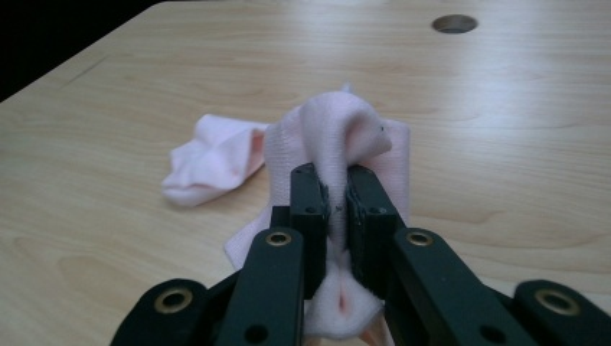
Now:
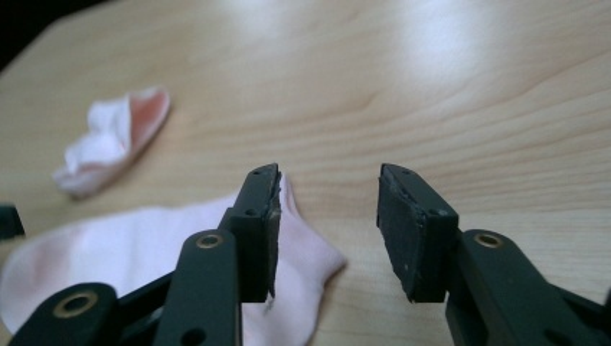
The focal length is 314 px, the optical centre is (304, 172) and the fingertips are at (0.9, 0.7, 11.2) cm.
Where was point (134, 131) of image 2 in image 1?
[249, 165]
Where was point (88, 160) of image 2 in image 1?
[202, 179]
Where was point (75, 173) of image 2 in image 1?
[185, 186]
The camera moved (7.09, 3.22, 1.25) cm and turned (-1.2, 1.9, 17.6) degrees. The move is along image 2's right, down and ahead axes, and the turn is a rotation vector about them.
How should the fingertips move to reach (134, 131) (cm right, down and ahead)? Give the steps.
In image 1: (249, 165)
Lens distortion: small
Without the rotation = (249, 165) rotated by (1.2, -1.9, -17.6) degrees = (238, 177)
Shift in x = 238 - 134 = 104 px
Pixels from centre = 238 - 304 = -66 px
Depth = (focal length * move right - pixels from centre * move ahead) / shift = (314 * 7.09 - (-66) * 1.25) / 104 = (2226.26 - (-82.5)) / 104 = 2308.76 / 104 = 22.2 cm
Right of the camera = (x - centre x) * depth / focal length = (134 - 304) * 22.2 / 314 = -12.0 cm
Down from the camera = (y - centre y) * depth / focal length = (131 - 172) * 22.2 / 314 = -2.9 cm
Offset = (right, down, depth) - fingertips = (-12.0, -2.9, 22.2) - (0.9, 0.7, 11.2) = (-12.9, -3.6, 11.0) cm
Between the fingers? no
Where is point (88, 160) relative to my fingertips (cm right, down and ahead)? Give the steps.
In image 1: (202, 179)
Lens distortion: small
Without the rotation = (202, 179) rotated by (1.2, -1.9, -17.6) degrees = (197, 205)
Shift in x = 197 - 88 = 109 px
Pixels from centre = 197 - 304 = -107 px
Depth = (focal length * move right - pixels from centre * move ahead) / shift = (314 * 7.09 - (-107) * 1.25) / 109 = (2226.26 - (-133.75)) / 109 = 2360.01 / 109 = 21.7 cm
Right of the camera ~ -15.1 cm
Down from the camera ~ -0.8 cm
Offset = (right, down, depth) - fingertips = (-15.1, -0.8, 21.7) - (0.9, 0.7, 11.2) = (-16.0, -1.5, 10.5) cm
Between the fingers? no
